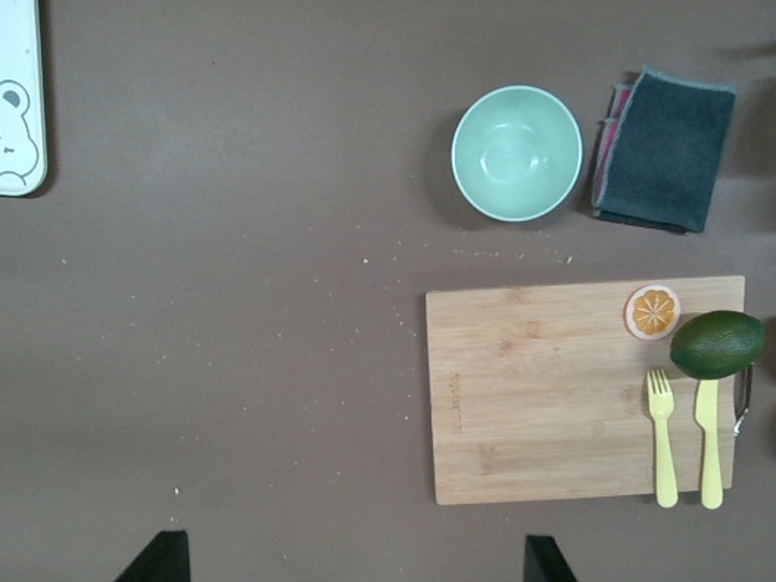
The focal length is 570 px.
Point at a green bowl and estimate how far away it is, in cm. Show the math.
Position in the image: (519, 143)
Opposite edges: (469, 201), (564, 106)
Size in the image = sqrt((564 - 469)^2 + (201 - 106)^2) = 134 px
Actual size ≈ 11.8 cm
Distance from the camera = focal length * actual size / size in the image = 570 * 11.8 / 134 = 50.2 cm
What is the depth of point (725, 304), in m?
0.58
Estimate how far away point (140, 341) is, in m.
0.61
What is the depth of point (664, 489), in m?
0.61
